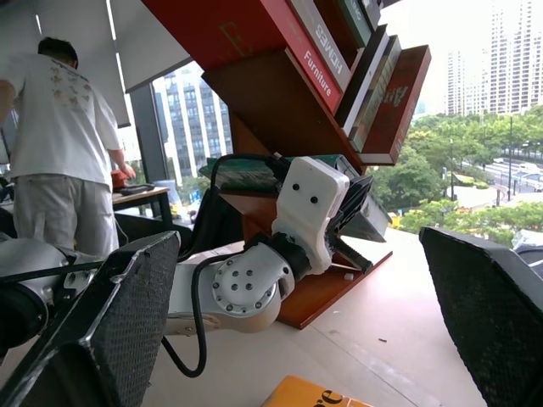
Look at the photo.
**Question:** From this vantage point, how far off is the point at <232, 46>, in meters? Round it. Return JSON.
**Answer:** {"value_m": 0.35}

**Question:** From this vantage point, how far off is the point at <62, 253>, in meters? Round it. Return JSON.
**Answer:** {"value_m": 0.31}

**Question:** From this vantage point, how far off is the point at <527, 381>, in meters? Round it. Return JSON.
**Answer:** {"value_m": 0.06}

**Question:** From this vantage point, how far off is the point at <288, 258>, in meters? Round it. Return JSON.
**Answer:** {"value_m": 0.26}

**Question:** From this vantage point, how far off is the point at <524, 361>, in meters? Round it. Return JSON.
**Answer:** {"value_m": 0.06}

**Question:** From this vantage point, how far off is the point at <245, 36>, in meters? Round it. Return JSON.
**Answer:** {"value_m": 0.33}

